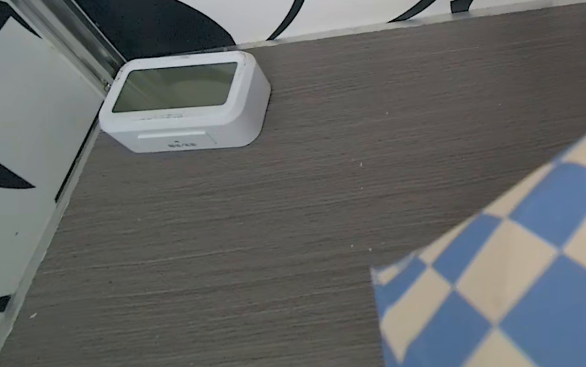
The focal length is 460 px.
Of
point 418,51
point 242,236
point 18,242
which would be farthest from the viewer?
point 18,242

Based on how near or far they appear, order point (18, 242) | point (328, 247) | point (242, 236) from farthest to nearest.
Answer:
1. point (18, 242)
2. point (242, 236)
3. point (328, 247)

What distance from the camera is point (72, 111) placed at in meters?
0.609

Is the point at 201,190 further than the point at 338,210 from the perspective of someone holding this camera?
Yes

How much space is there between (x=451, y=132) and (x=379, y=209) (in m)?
0.090

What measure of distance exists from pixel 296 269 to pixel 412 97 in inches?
6.86

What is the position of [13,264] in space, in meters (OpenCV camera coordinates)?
(-0.246, 0.060, 0.554)

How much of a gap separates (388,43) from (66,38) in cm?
34.9

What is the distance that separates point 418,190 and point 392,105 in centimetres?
9.1

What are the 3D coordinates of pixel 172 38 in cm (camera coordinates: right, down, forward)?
(-13.6, -16.3, 59.1)

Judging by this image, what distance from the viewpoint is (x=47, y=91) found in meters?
0.580

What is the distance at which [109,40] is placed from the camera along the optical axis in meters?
0.607

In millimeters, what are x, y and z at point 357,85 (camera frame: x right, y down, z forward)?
(63, -90, 455)

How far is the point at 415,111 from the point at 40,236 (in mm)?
398

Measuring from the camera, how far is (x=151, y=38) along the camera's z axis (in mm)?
594

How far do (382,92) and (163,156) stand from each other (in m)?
0.215

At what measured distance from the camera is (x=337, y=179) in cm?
41.3

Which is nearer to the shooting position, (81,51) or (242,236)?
(242,236)

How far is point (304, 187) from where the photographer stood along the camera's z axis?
1.387ft

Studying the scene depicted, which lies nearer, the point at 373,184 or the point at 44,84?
the point at 373,184

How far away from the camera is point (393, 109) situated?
0.426m

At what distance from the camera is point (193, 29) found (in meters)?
0.572

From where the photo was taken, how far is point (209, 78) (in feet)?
1.501
